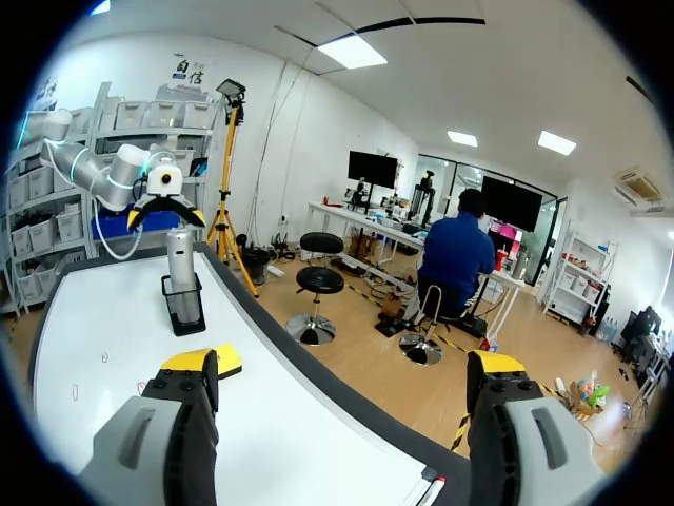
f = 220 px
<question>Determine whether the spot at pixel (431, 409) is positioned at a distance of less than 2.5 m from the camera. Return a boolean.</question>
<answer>true</answer>
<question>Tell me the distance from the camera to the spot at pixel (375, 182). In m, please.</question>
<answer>around 2.45 m</answer>
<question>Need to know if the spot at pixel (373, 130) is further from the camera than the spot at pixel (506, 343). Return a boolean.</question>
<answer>true</answer>
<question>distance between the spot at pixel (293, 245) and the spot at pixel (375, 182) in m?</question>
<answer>around 1.55 m</answer>
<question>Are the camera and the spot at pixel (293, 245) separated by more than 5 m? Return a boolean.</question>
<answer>false</answer>
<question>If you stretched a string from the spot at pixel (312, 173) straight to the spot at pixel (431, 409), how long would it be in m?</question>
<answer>around 3.19 m</answer>
